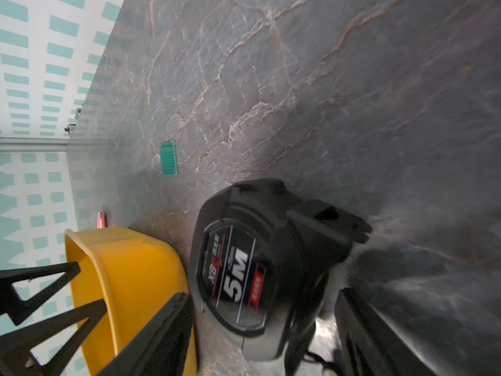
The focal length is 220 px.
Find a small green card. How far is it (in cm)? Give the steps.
Pixel: (168, 158)
Edges: (166, 141), (170, 175)
Apparent span = sqrt((170 - 166)^2 + (175 - 141)^2) = 34 px
Physical span ≈ 3.1 cm
Depth = focal length * physical span / apparent span = 220 * 3.1 / 34 = 20.1 cm
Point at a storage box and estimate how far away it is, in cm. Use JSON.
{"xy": [131, 265], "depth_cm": 18.2}
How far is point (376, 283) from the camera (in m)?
0.094
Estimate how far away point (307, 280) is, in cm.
7.4
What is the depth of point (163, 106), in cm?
20.9
